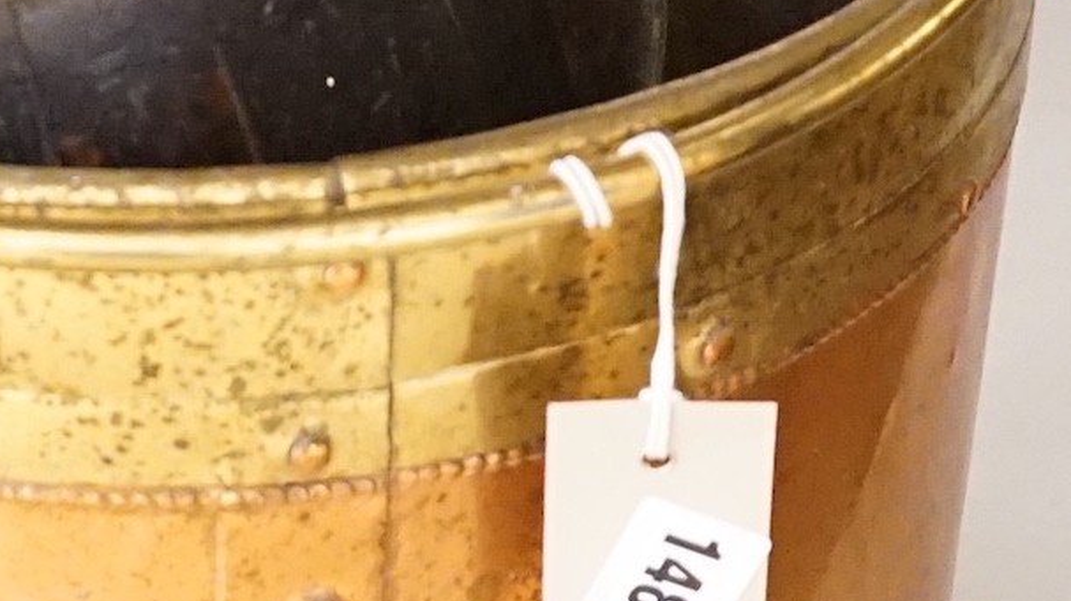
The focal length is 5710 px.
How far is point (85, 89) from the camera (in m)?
0.938
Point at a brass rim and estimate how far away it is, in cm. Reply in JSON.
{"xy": [274, 200], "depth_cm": 90.0}
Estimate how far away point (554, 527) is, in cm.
93.5
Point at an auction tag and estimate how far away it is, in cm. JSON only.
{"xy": [655, 566], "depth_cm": 93.9}
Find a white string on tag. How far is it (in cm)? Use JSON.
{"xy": [667, 267], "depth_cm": 91.8}
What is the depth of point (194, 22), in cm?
94.1
